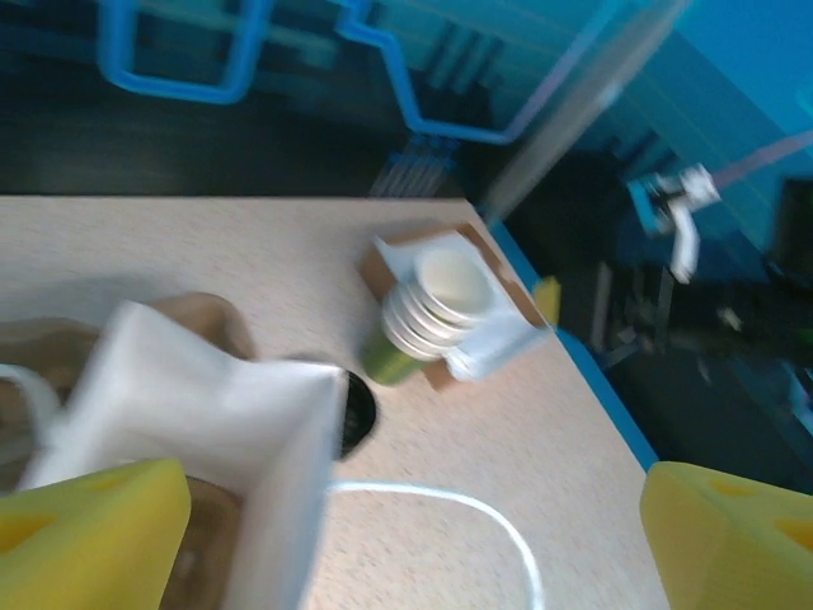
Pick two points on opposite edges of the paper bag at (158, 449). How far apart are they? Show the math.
True size ≈ 11.1 cm
Opposite edges: (67, 420), (324, 502)
Size in the image = √((324 − 67)² + (502 − 420)²) = 270 px
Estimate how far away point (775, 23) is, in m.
0.619
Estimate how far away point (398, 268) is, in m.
0.652
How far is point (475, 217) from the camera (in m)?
0.931
